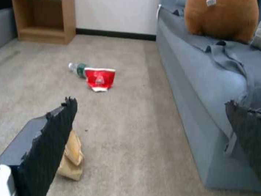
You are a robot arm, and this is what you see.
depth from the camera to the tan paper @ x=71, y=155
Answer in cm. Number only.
57.8
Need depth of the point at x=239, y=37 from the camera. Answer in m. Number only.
0.651
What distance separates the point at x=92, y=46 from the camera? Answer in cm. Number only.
160.0
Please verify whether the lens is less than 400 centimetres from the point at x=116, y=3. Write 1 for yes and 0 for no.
1
